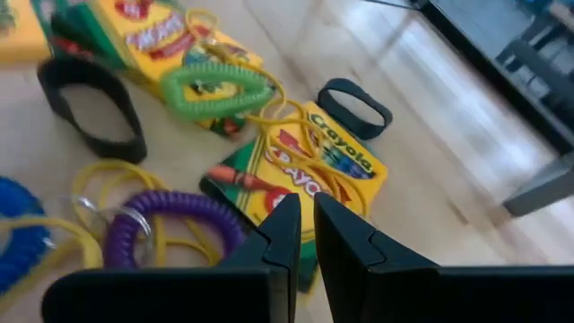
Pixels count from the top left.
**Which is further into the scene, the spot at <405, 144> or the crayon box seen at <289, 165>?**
spot at <405, 144>

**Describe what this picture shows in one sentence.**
A black gripper reaches over a light surface scattered with yellow and green crayon boxes, a loose red crayon, black bands, yellow cords and coiled bands in green, purple and blue.

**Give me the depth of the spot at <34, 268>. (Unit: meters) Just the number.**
0.095

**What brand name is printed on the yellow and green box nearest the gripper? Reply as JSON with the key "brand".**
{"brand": "Crayola"}

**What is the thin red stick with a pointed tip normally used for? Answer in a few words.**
Drawing and coloring

